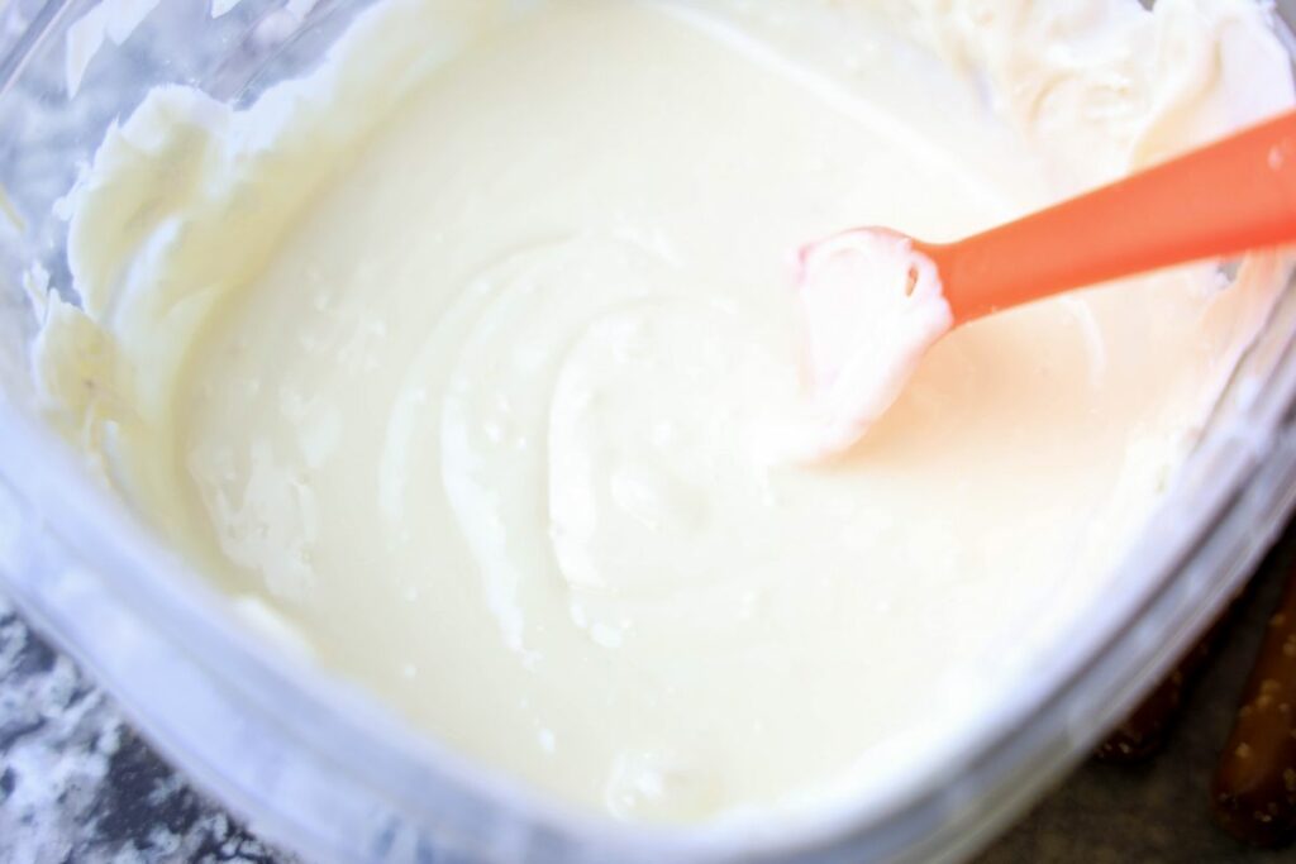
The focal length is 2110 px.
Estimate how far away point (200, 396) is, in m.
0.288
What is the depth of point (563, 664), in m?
0.267
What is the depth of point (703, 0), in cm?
32.6
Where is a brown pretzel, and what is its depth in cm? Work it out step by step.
Location: (1158, 706)
Endpoints: (1114, 762), (1230, 607)
Apparent size = sqrt((1230 - 1114)^2 + (762 - 607)^2) = 194 px
True size: about 2.8 cm
Depth = focal length * true size / apparent size = 2110 * 2.8 / 194 = 30.5 cm
